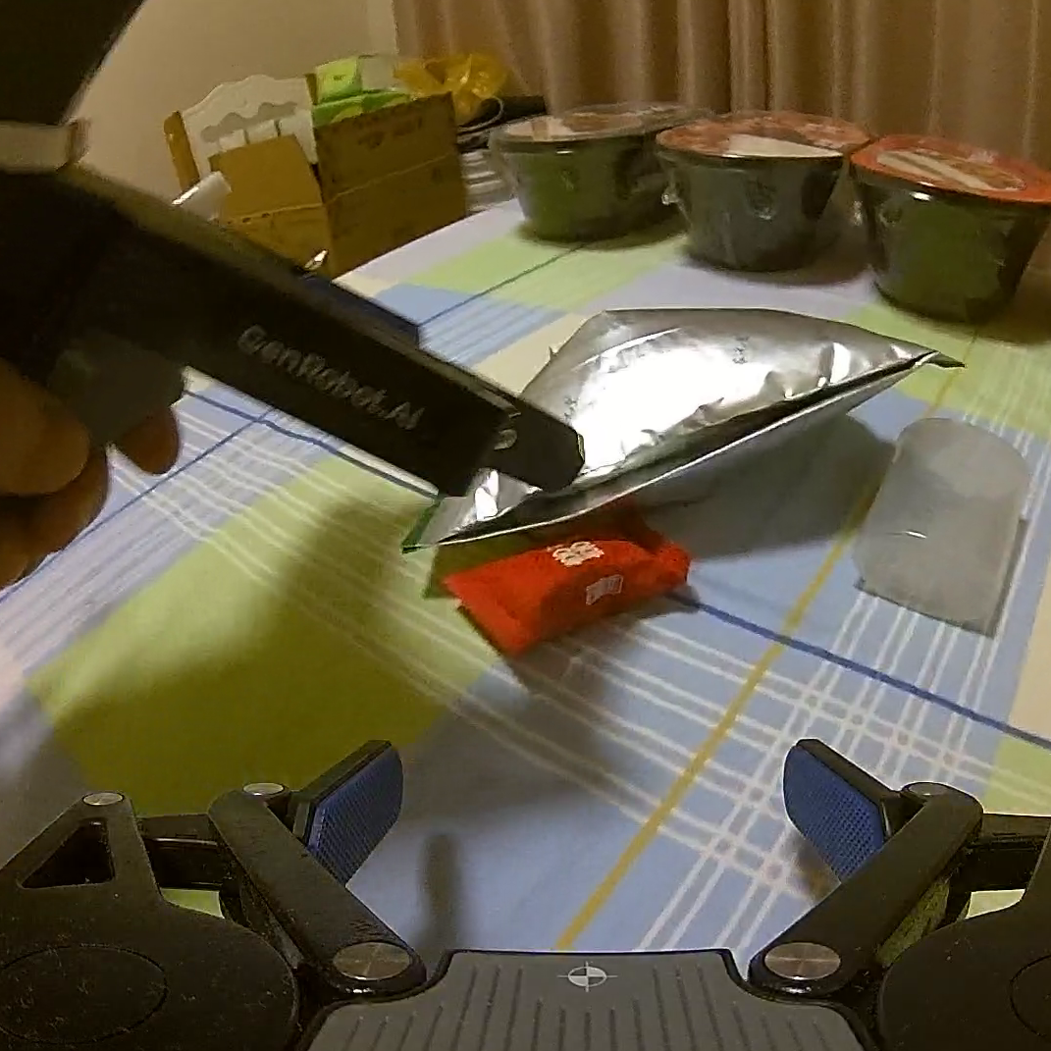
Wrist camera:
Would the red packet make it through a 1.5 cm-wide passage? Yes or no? No
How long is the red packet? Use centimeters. Approximately 6.9 cm
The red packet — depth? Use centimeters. Approximately 21.4 cm
